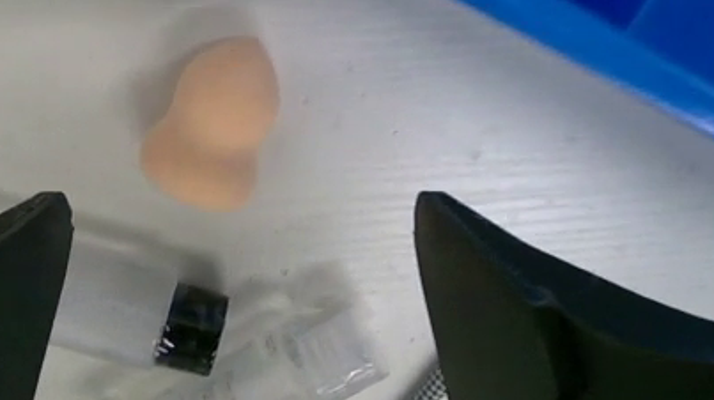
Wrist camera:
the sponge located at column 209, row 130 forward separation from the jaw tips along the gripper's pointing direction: 4.9 cm
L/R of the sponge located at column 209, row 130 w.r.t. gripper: Left
